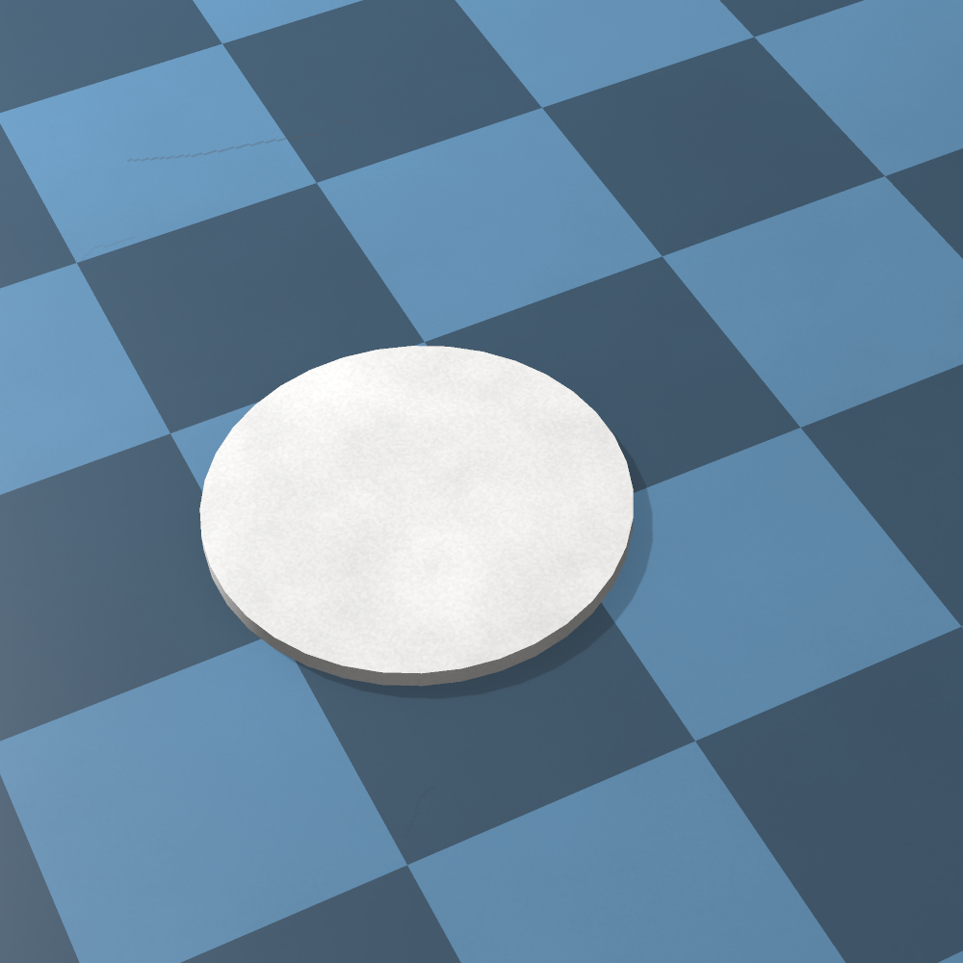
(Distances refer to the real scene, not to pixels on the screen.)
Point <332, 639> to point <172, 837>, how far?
about 50 mm

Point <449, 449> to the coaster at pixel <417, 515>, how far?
about 19 mm

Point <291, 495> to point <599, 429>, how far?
about 65 mm

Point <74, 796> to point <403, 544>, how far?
about 82 mm

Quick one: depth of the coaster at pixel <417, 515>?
about 454 mm

